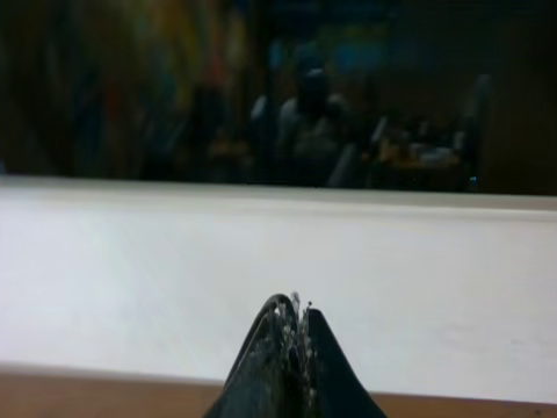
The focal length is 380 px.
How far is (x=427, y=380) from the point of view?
0.686 m

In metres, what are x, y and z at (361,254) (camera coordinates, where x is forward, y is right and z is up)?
(0.623, 0.138, -0.076)

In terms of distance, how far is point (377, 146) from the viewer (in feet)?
2.632

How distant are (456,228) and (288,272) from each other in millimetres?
283

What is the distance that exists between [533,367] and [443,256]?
0.914 ft

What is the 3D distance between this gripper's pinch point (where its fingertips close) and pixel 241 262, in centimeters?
56.3

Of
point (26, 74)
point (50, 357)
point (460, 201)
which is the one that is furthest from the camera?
point (26, 74)

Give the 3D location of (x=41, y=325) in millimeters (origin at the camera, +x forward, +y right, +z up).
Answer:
(734, -461, -227)

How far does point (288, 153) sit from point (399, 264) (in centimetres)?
34.8

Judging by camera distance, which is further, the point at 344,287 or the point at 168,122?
the point at 168,122

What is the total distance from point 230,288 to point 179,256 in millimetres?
106

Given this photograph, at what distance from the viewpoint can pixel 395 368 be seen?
685 mm

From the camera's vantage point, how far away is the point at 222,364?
722 mm

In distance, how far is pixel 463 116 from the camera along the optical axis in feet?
2.512

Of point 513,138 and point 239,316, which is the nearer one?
point 239,316

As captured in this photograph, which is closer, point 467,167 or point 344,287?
point 344,287

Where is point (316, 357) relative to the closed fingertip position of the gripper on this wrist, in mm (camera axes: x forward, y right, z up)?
(-23, 6, 6)

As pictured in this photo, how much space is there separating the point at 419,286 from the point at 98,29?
830 mm

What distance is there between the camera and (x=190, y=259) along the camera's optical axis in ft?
2.163

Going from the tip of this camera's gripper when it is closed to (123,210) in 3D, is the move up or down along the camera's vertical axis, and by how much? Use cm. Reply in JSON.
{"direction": "up", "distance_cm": 3.2}

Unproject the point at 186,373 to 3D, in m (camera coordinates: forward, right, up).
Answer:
(0.737, -0.179, -0.321)

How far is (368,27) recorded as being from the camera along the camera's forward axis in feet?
2.468

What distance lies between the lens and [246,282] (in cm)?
66.2

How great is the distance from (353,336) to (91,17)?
2.759 ft

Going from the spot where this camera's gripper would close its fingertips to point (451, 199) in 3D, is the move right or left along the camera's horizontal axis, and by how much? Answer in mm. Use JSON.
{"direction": "right", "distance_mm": 276}

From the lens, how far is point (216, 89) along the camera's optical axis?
0.817 m

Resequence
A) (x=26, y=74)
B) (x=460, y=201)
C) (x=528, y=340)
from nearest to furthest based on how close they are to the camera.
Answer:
1. (x=460, y=201)
2. (x=528, y=340)
3. (x=26, y=74)
